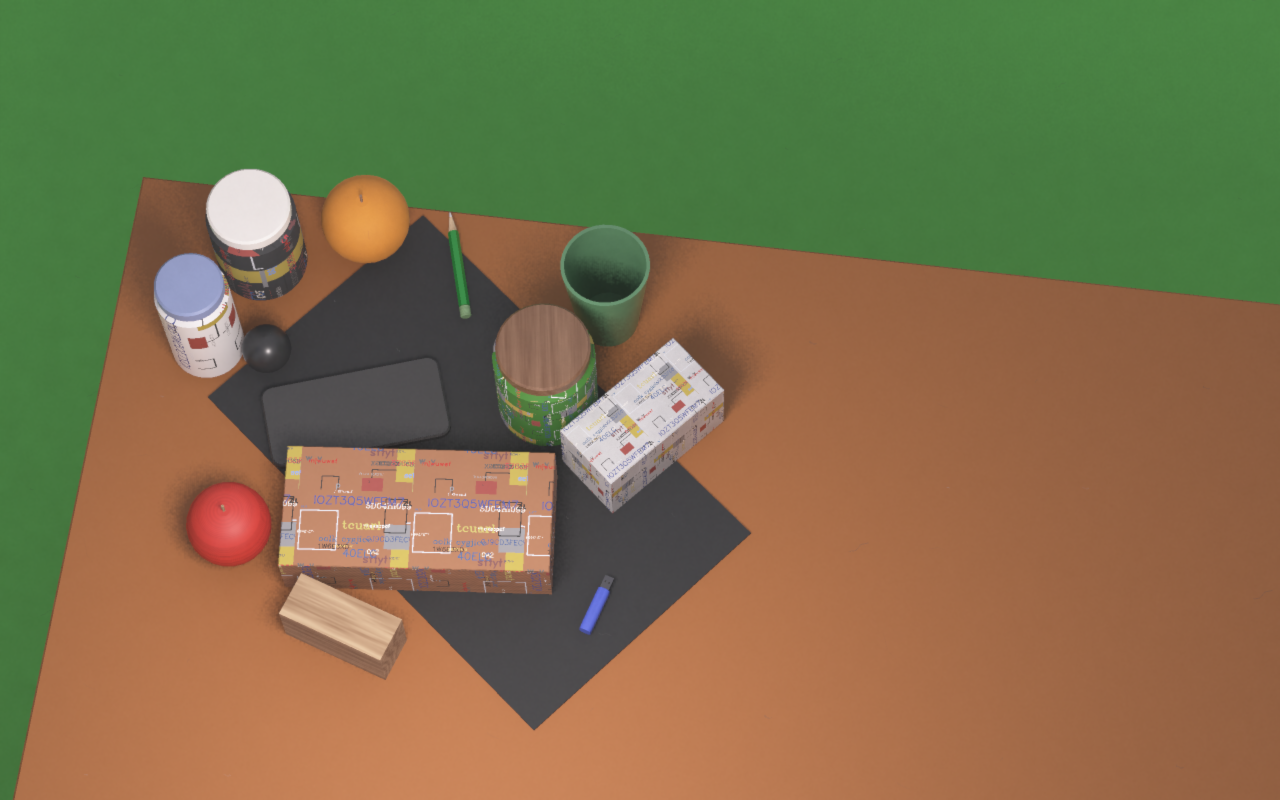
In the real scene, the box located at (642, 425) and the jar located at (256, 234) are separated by 0.37 metres, point to point.
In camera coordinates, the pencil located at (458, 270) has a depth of 2.90 metres.
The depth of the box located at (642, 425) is 2.78 metres.
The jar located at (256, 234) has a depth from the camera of 2.80 metres.
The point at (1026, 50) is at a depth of 3.69 metres.
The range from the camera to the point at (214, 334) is 2.80 metres.
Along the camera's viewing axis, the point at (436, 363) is 2.87 metres out.
